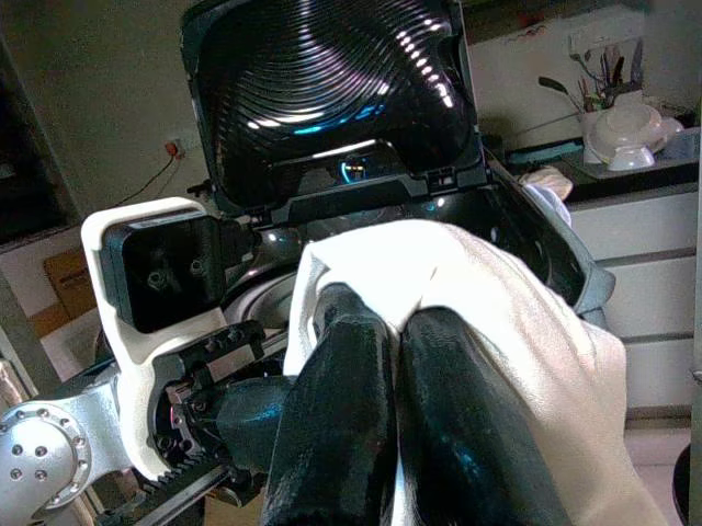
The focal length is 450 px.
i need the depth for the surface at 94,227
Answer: 15.5 centimetres
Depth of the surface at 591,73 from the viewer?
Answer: 103.6 centimetres
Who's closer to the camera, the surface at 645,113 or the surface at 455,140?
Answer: The surface at 455,140
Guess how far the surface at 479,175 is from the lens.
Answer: 67.9 centimetres
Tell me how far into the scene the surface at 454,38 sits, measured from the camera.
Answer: 60.6 centimetres
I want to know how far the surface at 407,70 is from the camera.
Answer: 62.8 centimetres
